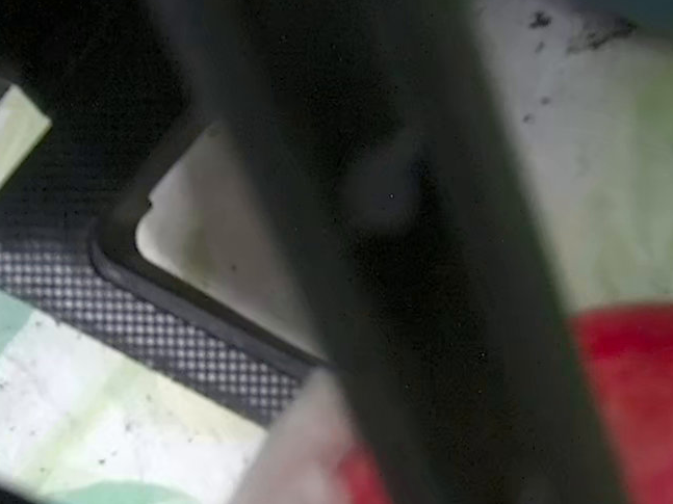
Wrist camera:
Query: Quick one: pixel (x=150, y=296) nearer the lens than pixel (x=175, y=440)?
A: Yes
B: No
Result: A: Yes
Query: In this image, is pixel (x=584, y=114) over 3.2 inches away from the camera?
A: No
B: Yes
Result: B: Yes
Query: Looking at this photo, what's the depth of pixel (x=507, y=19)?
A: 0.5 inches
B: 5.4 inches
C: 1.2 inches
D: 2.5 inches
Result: B: 5.4 inches
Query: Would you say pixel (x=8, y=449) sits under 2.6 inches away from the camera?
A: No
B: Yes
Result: A: No
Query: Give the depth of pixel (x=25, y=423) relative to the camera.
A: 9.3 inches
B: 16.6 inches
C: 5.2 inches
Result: C: 5.2 inches
